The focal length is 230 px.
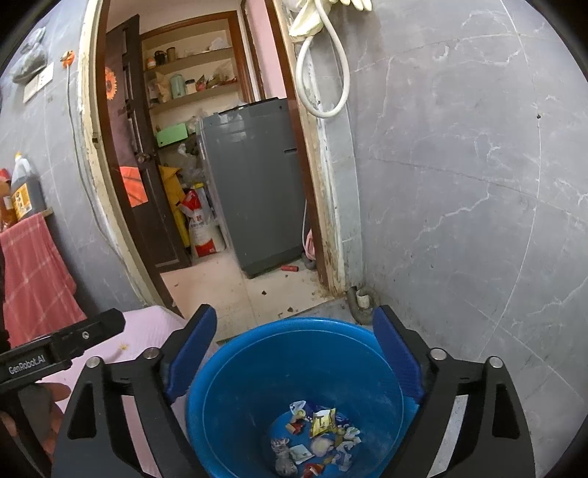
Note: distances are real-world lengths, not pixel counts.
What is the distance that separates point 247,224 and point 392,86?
0.86m

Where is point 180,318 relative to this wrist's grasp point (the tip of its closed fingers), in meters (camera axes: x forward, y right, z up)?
(0.183, -0.176, -0.078)

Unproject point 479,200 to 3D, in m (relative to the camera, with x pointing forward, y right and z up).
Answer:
(0.332, 0.379, 0.089)

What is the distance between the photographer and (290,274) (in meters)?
1.17

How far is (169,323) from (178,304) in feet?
3.21

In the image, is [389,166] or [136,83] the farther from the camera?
[136,83]

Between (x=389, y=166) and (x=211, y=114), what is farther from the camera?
(x=211, y=114)

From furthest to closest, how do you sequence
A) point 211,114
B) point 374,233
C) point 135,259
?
point 211,114, point 374,233, point 135,259

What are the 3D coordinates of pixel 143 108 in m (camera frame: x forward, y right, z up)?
(1.019, -0.953, 0.878)

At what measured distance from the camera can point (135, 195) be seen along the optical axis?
119.2cm

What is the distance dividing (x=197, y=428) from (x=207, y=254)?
4.884 ft

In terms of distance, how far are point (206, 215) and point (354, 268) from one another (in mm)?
1093

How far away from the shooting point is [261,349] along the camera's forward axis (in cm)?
31.1

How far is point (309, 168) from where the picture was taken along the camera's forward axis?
30.09 inches

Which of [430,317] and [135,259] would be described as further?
[135,259]

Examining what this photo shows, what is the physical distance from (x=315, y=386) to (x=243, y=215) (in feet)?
2.77

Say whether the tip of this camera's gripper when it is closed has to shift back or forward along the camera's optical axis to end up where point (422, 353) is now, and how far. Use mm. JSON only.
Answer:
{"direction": "back", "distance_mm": 59}

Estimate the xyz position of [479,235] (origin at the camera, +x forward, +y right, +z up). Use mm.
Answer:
(354, 396, 21)

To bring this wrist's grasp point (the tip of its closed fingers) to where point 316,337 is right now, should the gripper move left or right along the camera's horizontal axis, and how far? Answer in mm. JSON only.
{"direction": "right", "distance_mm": 35}

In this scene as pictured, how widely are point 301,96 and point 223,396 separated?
2.138ft

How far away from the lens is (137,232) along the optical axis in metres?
0.68

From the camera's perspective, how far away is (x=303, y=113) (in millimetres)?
654

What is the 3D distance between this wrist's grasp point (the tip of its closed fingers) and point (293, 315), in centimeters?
82.4

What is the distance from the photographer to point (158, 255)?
4.564 ft

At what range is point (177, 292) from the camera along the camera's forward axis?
1212 millimetres

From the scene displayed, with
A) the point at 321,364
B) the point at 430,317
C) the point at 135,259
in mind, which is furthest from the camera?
the point at 135,259

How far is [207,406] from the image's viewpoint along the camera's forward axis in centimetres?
21.3
